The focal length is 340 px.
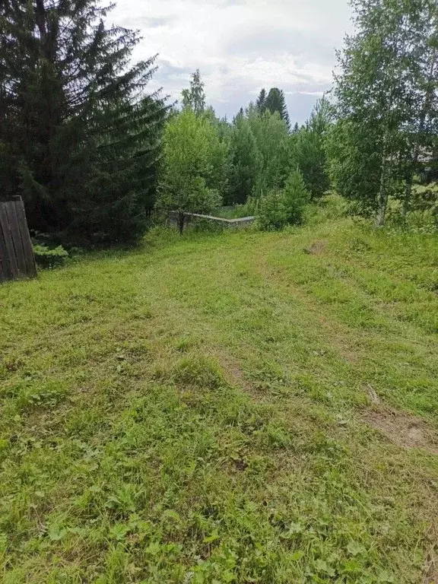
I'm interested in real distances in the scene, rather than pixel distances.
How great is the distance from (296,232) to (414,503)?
10.2m

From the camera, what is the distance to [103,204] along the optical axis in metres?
9.13

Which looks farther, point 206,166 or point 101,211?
point 206,166

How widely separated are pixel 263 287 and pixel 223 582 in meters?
4.79

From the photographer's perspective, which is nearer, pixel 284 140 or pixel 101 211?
pixel 101 211

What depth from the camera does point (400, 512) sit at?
205cm

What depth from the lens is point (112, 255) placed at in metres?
8.93

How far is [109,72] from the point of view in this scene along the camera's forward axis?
28.4 feet

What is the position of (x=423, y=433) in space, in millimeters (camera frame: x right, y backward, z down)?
(1657, -2762, 1147)

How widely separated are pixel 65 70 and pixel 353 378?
9.24 m

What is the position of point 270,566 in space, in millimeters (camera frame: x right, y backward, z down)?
(261, -1738, 1399)

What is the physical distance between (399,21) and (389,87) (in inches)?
55.8

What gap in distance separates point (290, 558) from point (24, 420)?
2175 millimetres

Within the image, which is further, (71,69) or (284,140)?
(284,140)

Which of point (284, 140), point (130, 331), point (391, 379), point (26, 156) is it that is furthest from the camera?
point (284, 140)

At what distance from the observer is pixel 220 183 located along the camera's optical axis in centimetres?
1581

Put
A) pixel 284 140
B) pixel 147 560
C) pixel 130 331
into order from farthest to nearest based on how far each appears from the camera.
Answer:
pixel 284 140 → pixel 130 331 → pixel 147 560

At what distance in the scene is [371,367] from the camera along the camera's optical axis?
143 inches

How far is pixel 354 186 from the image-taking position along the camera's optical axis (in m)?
9.61

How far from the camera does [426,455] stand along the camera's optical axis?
2512 mm

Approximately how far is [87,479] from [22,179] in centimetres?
745

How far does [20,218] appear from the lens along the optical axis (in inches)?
249

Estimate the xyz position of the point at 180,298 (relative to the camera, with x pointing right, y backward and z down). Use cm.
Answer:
(-62, -550, 10)
